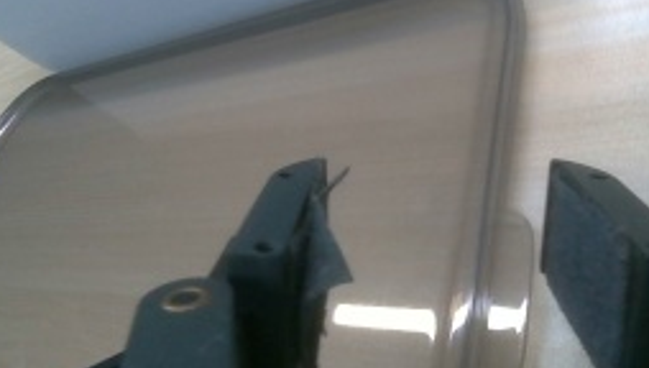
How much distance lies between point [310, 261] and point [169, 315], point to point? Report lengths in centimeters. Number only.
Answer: 2.2
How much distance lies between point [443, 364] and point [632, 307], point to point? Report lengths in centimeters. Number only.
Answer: 7.0
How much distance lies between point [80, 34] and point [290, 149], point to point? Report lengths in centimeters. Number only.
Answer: 17.2
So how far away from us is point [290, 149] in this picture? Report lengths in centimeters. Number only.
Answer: 20.0
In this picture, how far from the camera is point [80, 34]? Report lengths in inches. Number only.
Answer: 12.1
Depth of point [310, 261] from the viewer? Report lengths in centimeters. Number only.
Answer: 8.3
